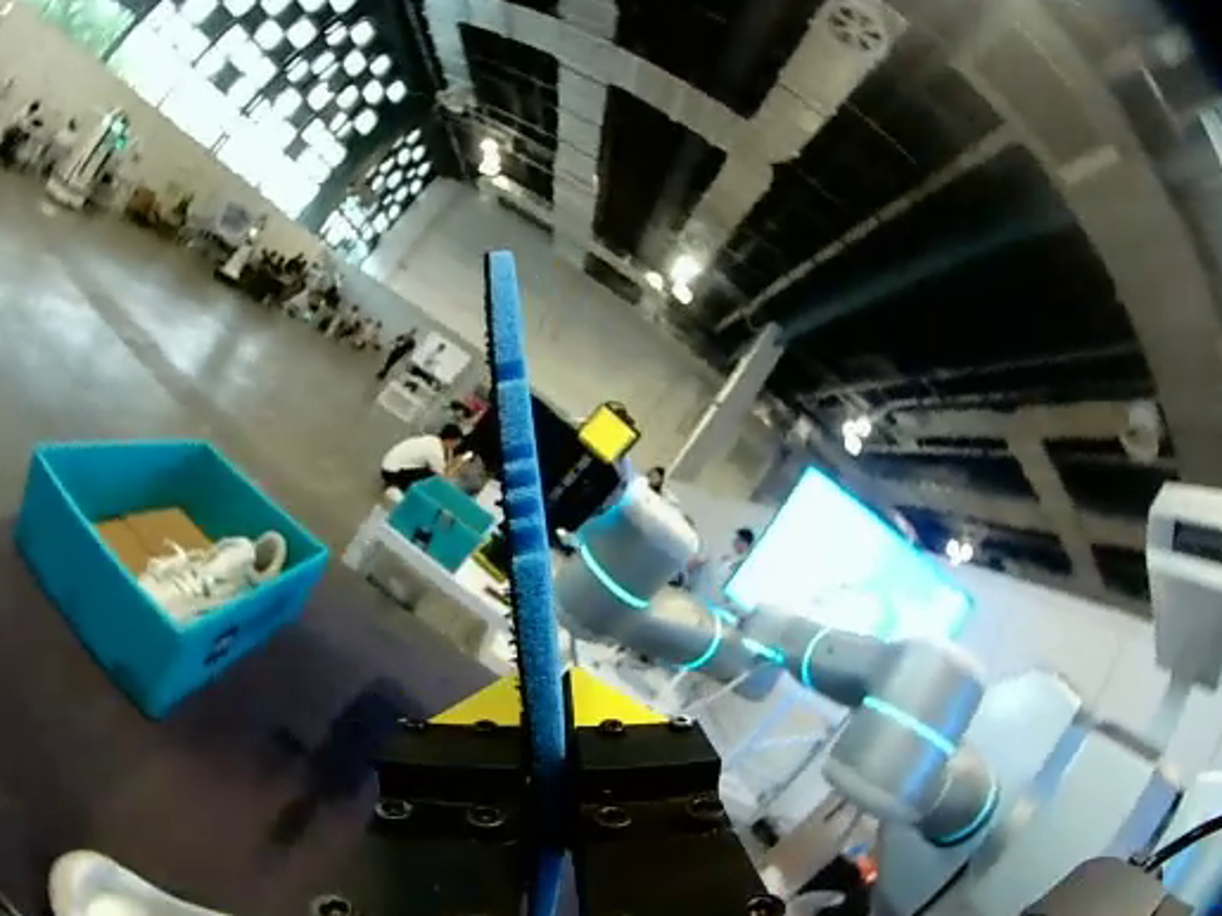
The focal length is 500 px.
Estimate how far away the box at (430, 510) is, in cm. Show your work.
True size ≈ 28.3 cm
Edge pixels: (406, 492), (475, 546)
Apparent size = √((475 - 406)² + (546 - 492)²) = 88 px
Depth = focal length · true size / apparent size = 500 · 28.3 / 88 = 160.8 cm
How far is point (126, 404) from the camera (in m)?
2.212
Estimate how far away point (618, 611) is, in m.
0.535
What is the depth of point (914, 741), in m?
0.319
